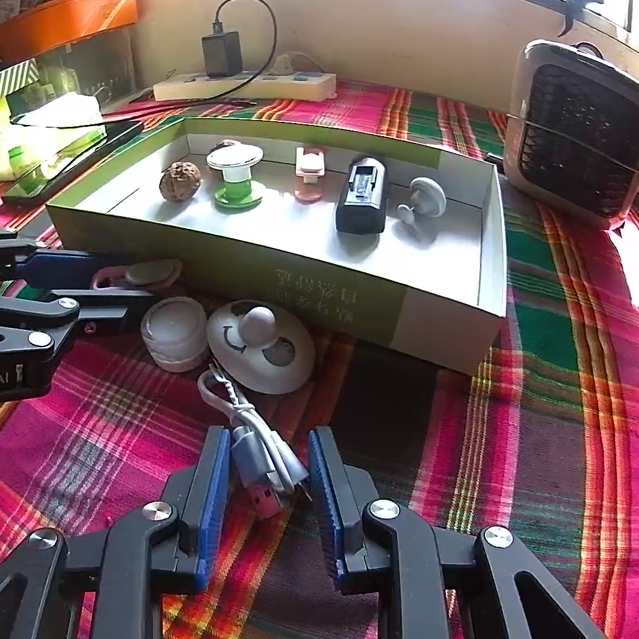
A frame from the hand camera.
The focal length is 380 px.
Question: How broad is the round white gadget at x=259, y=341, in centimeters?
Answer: 4.2 cm or so.

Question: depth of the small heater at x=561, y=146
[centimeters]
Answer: Looks like 18.3 cm.

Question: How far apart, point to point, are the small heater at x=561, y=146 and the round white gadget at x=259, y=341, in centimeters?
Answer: I get 26.1 cm.

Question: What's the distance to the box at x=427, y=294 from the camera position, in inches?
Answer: Looks like 4.8 in.

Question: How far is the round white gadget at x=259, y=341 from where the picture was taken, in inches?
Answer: Estimated at 5.4 in.

